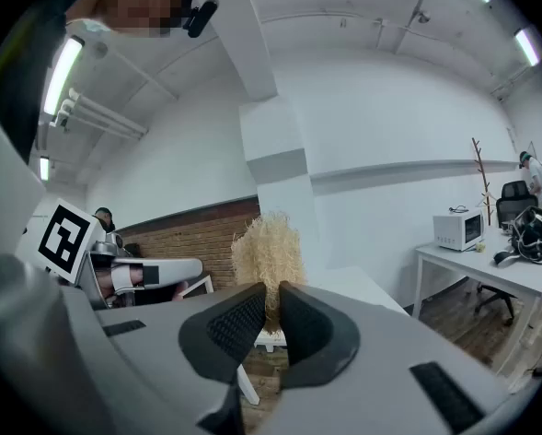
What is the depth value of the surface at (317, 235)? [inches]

36.4 inches

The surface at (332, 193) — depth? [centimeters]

104.8 centimeters

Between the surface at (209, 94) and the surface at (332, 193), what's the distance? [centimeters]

169.9 centimeters

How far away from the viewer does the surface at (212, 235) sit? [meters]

1.290 meters

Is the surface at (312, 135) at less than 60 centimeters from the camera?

no

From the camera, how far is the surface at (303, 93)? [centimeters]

94.9 centimeters

